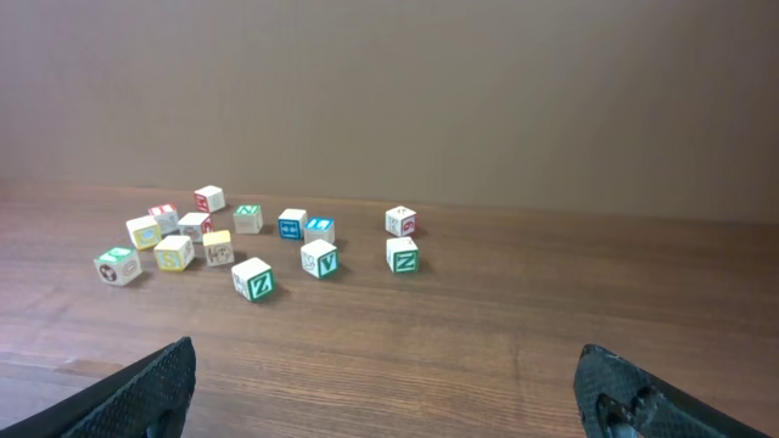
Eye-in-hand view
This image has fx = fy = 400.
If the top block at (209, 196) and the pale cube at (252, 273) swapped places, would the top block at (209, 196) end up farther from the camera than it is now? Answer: No.
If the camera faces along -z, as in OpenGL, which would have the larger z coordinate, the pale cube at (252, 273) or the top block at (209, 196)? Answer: The pale cube.
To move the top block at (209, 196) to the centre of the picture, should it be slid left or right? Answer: Right.
